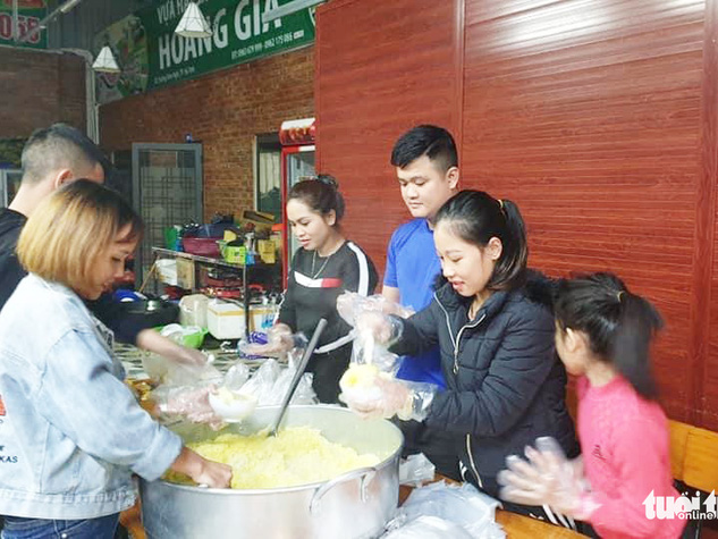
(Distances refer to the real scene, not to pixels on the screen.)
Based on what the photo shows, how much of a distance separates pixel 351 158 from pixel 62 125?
6.30 ft

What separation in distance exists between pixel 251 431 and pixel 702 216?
1587mm

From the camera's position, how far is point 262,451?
1.44 metres

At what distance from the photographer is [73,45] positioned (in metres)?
11.3

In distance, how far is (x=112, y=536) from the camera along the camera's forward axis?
4.25ft

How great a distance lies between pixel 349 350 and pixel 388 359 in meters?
0.75

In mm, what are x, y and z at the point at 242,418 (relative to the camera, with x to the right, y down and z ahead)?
(-256, 326, 1457)

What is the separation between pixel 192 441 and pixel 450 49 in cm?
225

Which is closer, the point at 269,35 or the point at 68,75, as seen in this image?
the point at 269,35

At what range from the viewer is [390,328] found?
168 cm

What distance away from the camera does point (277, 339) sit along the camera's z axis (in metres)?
2.21

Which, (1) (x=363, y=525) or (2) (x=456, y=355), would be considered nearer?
(1) (x=363, y=525)

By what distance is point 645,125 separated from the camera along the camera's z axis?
2.31 meters

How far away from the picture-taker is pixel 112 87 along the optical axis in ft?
35.4

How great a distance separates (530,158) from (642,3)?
0.68 m

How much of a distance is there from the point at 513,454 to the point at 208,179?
25.6 feet

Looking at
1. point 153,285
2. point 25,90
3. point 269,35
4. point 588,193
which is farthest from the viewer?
point 25,90

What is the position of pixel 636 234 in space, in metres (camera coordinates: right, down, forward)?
(0.98, -0.12, 2.36)

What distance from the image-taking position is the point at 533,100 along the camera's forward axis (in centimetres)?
270

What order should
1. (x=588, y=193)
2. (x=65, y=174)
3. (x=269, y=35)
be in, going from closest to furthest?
(x=65, y=174), (x=588, y=193), (x=269, y=35)

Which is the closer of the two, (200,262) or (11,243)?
(11,243)

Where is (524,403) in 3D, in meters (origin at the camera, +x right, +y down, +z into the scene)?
(0.35, 0.28, 1.40)

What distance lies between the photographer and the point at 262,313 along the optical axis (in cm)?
662
